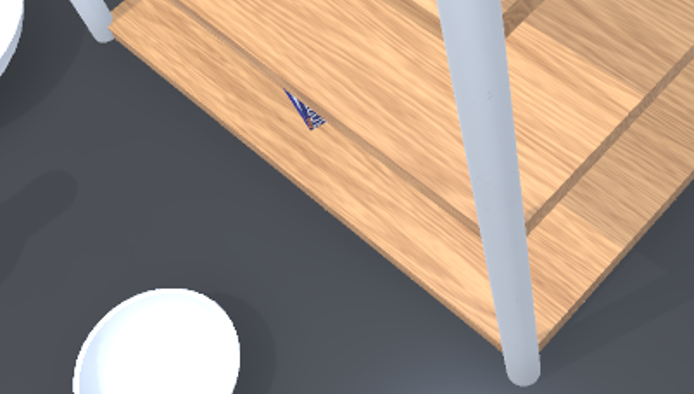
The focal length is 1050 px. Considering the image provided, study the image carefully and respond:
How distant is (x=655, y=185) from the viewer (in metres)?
0.575

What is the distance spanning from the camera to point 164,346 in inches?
23.47

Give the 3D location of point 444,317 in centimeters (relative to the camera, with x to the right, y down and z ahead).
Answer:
(5.4, 6.6, 57.5)

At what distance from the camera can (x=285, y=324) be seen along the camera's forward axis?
59.3 centimetres

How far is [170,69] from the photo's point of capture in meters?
0.683

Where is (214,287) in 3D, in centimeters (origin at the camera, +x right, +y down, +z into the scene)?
(-7.5, 5.2, 61.3)

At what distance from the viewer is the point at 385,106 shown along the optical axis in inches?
18.52

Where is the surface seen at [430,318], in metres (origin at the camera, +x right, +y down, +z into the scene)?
(0.046, 0.067, 0.577)

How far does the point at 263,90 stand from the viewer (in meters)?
0.660

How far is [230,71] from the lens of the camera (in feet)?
2.207

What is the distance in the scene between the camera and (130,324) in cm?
59.6

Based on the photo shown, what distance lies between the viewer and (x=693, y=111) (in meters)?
0.593
